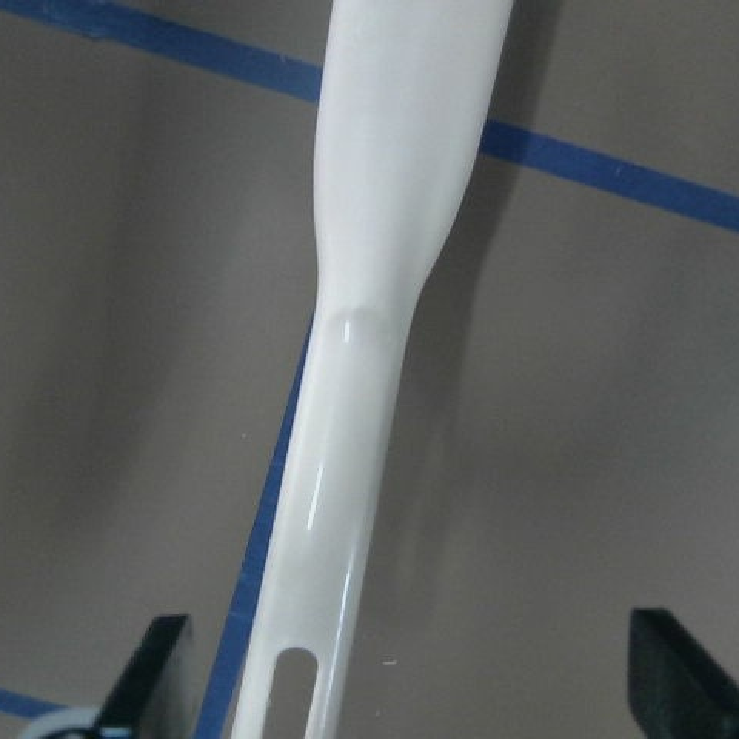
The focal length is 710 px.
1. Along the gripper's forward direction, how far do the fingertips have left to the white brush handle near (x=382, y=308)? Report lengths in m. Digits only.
0.017
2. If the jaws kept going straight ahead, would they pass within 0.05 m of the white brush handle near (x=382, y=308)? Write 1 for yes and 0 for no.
0
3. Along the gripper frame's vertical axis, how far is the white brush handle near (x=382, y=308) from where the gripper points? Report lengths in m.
0.072 up
